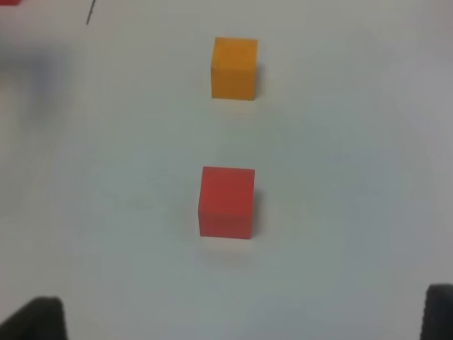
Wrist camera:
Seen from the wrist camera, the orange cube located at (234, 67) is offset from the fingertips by two centimetres right.
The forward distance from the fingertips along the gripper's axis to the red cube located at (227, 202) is twenty-four centimetres.
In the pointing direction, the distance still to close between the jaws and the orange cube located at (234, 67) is thirty-six centimetres.
